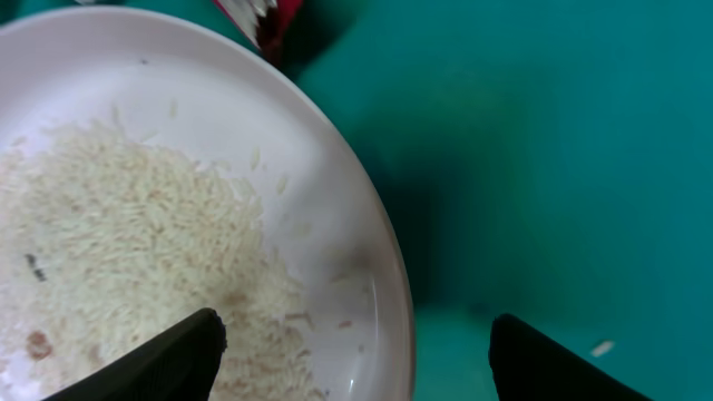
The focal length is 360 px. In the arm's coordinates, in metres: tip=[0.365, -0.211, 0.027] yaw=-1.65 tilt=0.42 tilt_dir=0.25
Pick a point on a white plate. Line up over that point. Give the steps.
White plate: at (95, 59)
Spot straight below the gripper: (363, 305)
Offset right in the picture ~ -0.082 m
Offset up in the picture ~ 0.076 m
Picture right, in the arm's axes = (cos(yaw), sin(yaw)) = (cos(-1.65), sin(-1.65)) = (-0.079, -0.997)
Picture up, in the arm's axes = (-sin(yaw), cos(yaw)) = (0.997, -0.079)
Move = offset right * picture right + offset up * picture up = -0.082 * (-0.079, -0.997) + 0.076 * (0.997, -0.079) = (0.082, 0.076) m
Target = tip + move = (0.365, -0.211) + (0.082, 0.076) = (0.447, -0.135) m
Distance to move = sqrt(0.082**2 + 0.076**2) = 0.112 m
Lined up to begin with (within 0.02 m)? 0.112 >= 0.02, so no
